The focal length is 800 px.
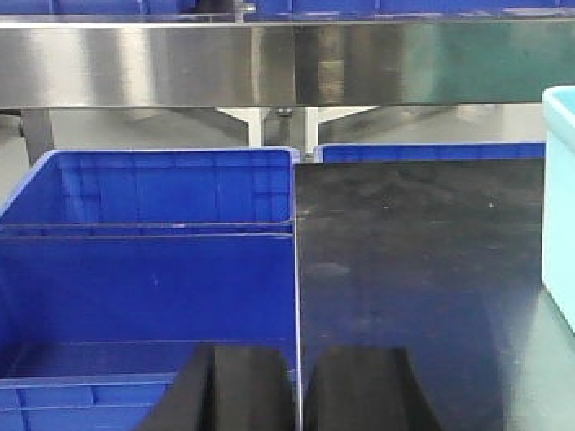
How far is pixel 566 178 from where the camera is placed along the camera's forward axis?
0.368m

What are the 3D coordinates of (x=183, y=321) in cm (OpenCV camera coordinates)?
(-13.0, 13.3, 100.3)

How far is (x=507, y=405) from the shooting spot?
0.335 m

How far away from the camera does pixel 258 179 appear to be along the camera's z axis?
3.927 ft

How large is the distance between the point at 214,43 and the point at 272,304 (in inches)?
19.18

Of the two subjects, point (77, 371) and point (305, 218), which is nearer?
point (305, 218)

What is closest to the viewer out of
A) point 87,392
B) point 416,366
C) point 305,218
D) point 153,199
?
point 416,366

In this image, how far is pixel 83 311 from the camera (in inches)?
39.49

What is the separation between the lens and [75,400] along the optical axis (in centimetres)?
73.0

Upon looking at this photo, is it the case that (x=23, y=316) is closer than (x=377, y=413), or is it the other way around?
(x=377, y=413)

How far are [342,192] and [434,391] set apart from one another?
215mm

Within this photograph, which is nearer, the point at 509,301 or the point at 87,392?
the point at 509,301

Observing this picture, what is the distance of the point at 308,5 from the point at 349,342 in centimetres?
32.7

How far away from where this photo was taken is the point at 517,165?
0.581m

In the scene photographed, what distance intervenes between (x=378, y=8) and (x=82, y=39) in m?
0.221

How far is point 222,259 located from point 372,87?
44.4 cm

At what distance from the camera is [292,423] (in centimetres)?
10.1

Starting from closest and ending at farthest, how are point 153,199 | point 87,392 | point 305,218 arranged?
point 305,218 < point 87,392 < point 153,199

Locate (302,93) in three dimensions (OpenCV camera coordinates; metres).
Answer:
(0.011, -0.088, 0.577)

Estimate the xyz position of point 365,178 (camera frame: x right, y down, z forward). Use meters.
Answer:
(0.055, -0.026, 0.563)

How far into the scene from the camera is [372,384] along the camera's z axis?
0.334 feet

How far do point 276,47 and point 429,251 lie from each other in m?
0.195

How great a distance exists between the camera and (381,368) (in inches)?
4.14
